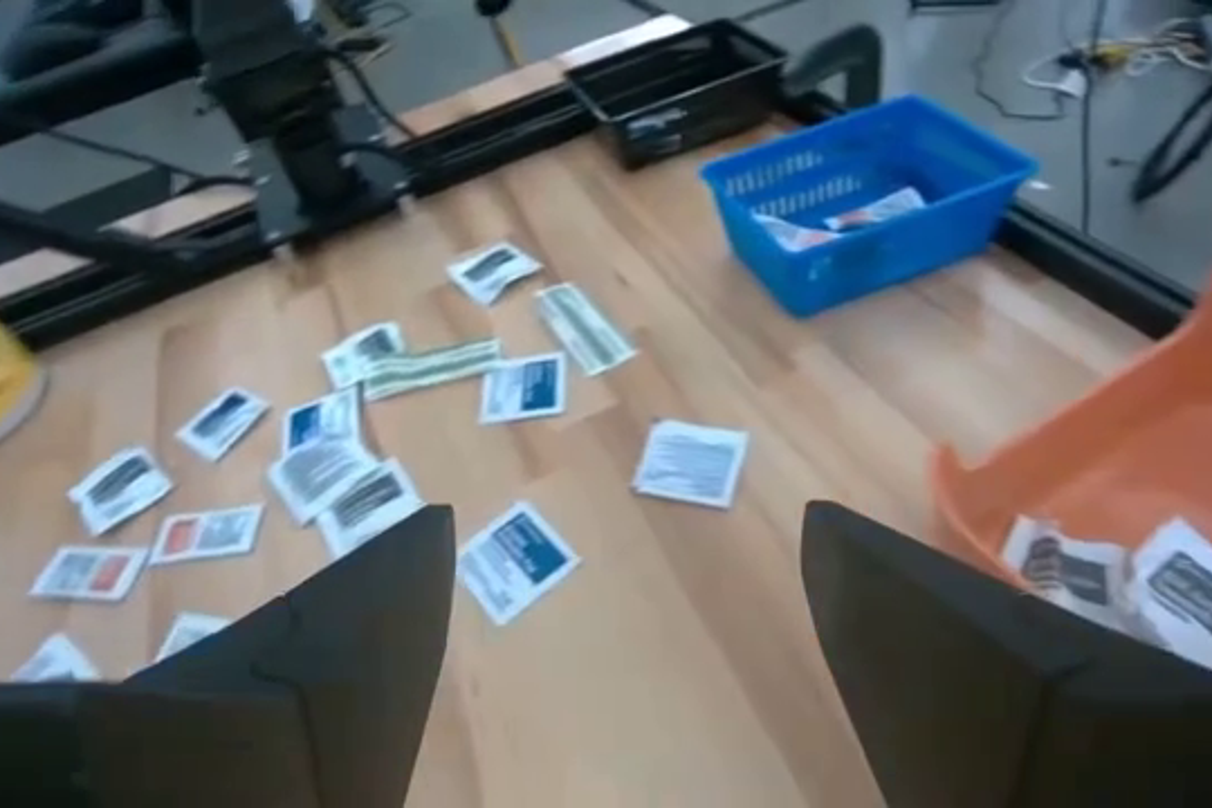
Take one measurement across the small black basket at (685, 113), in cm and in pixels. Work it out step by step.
True size ≈ 16.0 cm
Edges: (600, 120), (784, 55)
Apparent size = √((784 − 600)² + (120 − 55)²) = 195 px
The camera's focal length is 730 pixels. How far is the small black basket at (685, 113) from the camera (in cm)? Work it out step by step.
Depth = focal length × true size / apparent size = 730 × 16.0 / 195 = 59.9 cm
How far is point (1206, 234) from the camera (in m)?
1.544
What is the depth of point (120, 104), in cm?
91.1
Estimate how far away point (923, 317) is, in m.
0.406
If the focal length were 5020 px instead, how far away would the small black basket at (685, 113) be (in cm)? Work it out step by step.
Depth = focal length × true size / apparent size = 5020 × 16.0 / 195 = 411.9 cm
